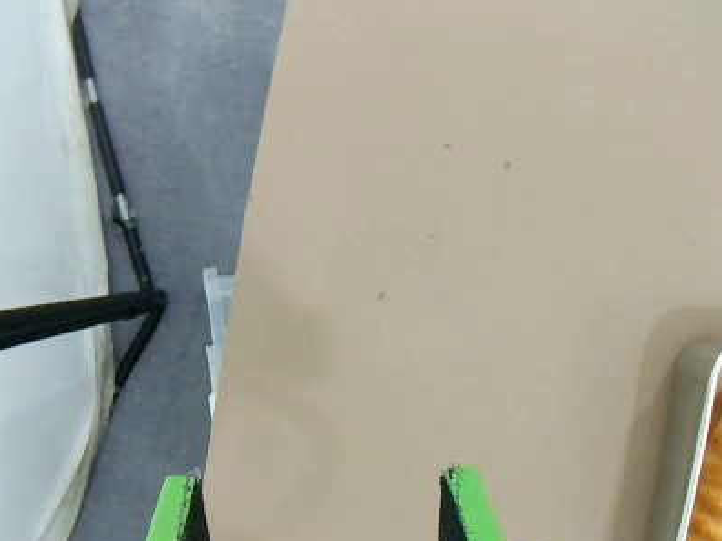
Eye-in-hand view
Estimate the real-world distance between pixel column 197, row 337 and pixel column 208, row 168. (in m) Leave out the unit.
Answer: 0.33
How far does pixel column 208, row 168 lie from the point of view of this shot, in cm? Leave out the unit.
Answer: 127
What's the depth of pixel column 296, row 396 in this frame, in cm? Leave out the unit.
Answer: 34
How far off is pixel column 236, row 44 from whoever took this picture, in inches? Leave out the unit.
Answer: 50
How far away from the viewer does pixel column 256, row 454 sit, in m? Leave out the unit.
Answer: 0.34
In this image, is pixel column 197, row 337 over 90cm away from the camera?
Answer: Yep.
